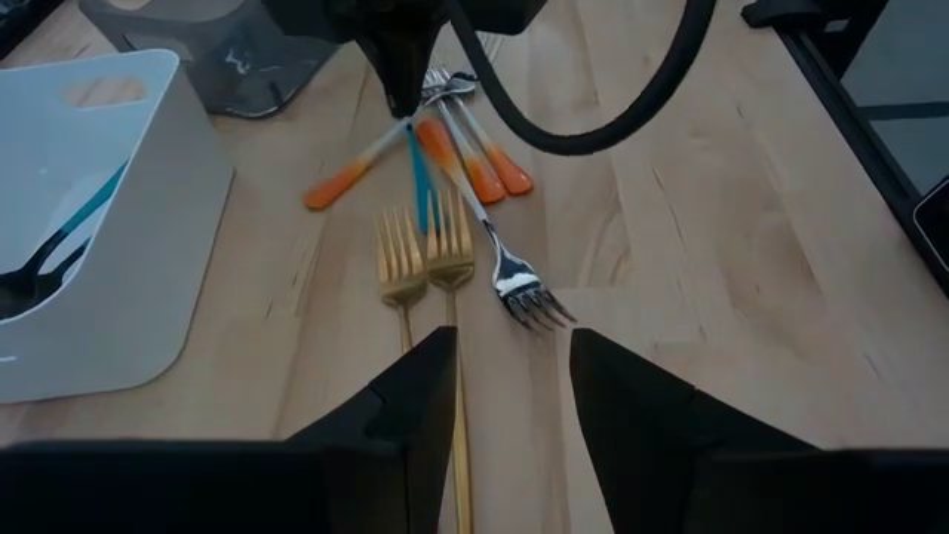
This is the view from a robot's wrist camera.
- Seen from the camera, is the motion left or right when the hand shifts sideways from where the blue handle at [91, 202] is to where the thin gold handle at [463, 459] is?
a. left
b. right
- b. right
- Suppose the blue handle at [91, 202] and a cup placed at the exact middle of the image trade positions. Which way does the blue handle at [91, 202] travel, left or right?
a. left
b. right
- b. right
